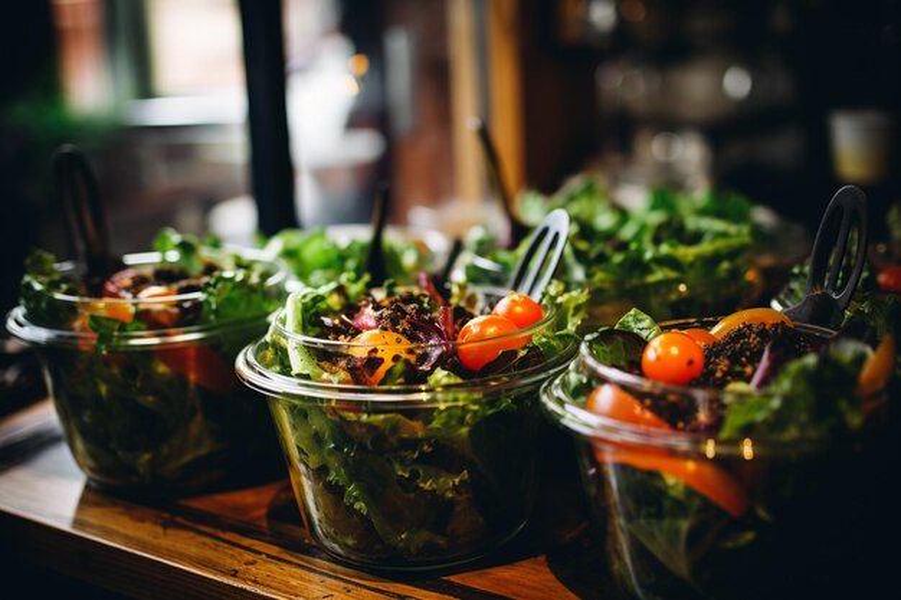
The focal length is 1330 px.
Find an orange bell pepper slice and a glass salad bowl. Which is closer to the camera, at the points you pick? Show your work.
Orange bell pepper slice: pixel (661, 458), depth ≈ 47.5 cm
Glass salad bowl: pixel (655, 249), depth ≈ 71.2 cm
Depths: 47.5 < 71.2
Answer: orange bell pepper slice
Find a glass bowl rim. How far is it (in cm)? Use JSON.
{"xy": [393, 393], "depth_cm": 52.8}
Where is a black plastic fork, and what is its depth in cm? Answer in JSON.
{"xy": [834, 259], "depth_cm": 54.1}
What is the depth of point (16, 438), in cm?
73.5
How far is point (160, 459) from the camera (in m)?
0.638
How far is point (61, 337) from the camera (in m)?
0.632
